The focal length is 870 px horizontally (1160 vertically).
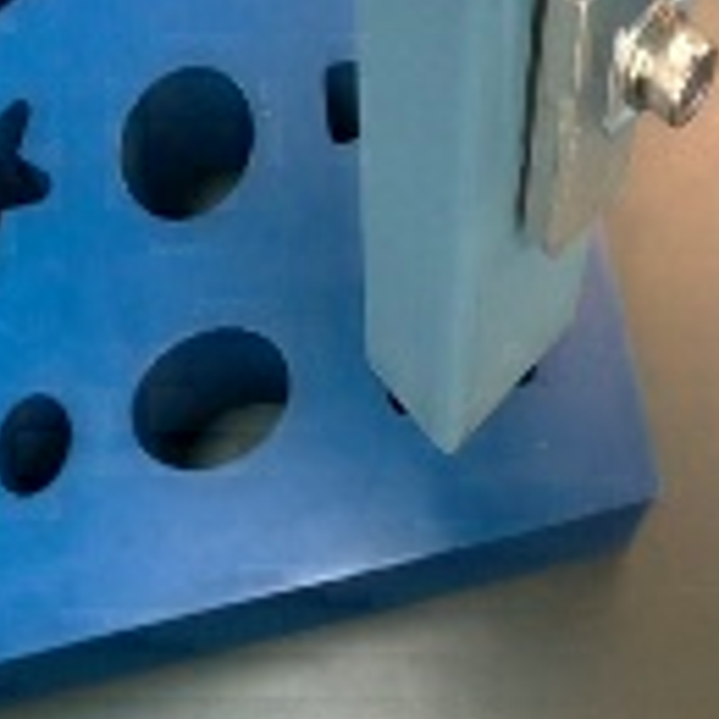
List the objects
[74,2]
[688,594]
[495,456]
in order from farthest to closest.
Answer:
[74,2] → [688,594] → [495,456]

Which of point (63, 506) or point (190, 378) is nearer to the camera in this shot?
point (63, 506)

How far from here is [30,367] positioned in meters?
0.261

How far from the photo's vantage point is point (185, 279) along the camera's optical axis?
26.4 cm

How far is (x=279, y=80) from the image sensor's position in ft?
0.921

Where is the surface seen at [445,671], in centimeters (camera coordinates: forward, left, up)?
(27.2, -2.7, -7.3)

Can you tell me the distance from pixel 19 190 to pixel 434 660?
18.2cm

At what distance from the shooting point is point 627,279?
302 mm

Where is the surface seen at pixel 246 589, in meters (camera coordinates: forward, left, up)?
(0.236, 0.029, -0.045)

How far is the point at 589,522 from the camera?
237 mm

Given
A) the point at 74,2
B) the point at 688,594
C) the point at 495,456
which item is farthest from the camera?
the point at 74,2

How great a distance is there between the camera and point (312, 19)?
0.286 m

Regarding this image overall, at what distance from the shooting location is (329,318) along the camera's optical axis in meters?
0.255

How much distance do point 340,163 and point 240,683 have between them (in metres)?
0.125

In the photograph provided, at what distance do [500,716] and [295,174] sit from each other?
0.140 metres

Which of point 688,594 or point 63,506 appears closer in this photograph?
point 63,506

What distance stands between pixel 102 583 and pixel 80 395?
0.138 ft

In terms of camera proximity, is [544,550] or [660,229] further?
[660,229]

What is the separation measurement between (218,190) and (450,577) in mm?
140

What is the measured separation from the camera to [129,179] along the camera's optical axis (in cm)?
28.3

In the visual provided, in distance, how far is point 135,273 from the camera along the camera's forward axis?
26.6 centimetres

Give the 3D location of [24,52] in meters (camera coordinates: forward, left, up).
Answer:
(0.294, 0.110, 0.077)

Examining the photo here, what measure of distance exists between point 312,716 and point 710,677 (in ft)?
0.404
